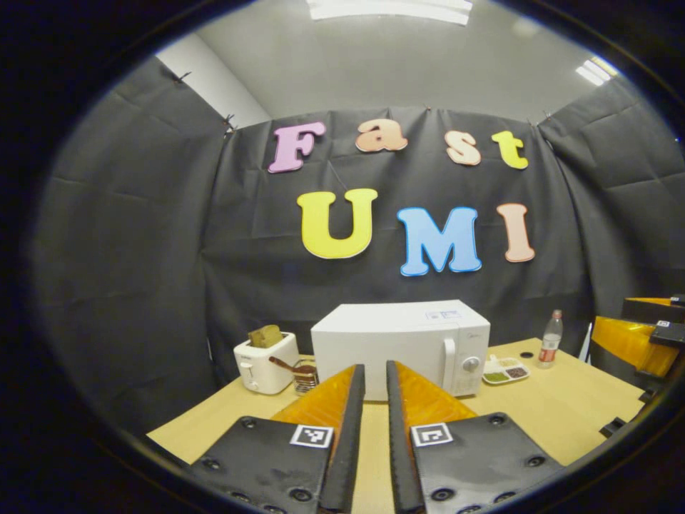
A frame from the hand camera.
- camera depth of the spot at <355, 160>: 0.990 m
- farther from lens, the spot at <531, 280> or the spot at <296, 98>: The spot at <296, 98>
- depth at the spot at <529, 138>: 0.857 m
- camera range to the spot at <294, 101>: 2.053 m
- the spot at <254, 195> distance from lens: 1.005 m
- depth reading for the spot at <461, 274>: 0.879 m
